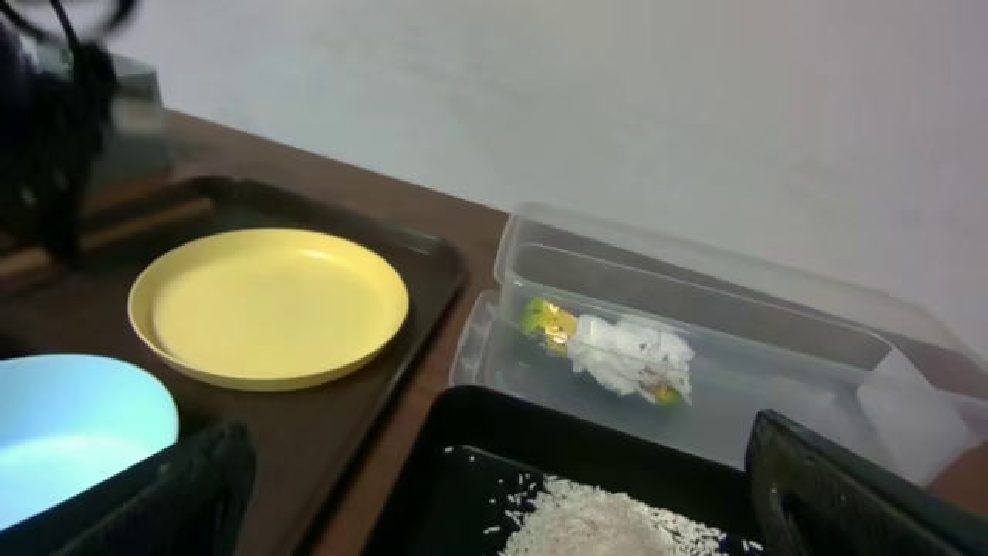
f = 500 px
From fingertips to the pale yellow plate @ (270, 303), what's the distance? Answer in cm.
32.7
How far back from the lens is the green wrapper @ (544, 318)? Answer in cm.
37.5
Tell me whether the green wrapper @ (544, 318) sits left of the fingers. Yes or no?
No
